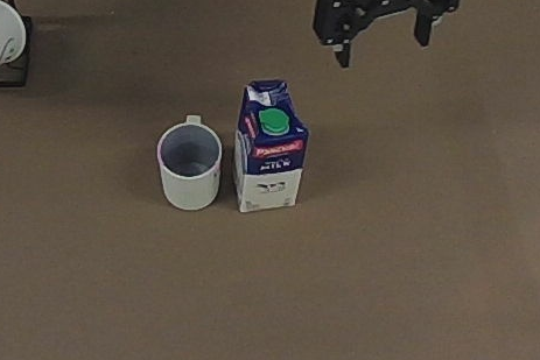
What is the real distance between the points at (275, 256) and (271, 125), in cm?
20.7
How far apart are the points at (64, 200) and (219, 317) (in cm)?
26.5
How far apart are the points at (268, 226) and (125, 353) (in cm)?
24.5
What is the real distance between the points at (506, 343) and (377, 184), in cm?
25.4
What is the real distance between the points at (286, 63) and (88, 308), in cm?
47.3
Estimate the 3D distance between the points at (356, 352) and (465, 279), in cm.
17.9
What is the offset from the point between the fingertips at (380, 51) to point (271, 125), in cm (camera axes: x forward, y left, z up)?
4.9, 11.6, -8.1
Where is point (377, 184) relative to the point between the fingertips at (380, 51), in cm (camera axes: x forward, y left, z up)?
22.1, -4.3, -17.0
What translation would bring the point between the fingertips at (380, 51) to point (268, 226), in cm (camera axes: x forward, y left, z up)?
18.4, 11.0, -22.2
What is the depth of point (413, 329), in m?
0.88
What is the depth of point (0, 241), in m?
0.94
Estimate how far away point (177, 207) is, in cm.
96.1
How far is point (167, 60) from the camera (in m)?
1.12
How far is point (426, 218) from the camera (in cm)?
96.9
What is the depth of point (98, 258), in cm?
92.4
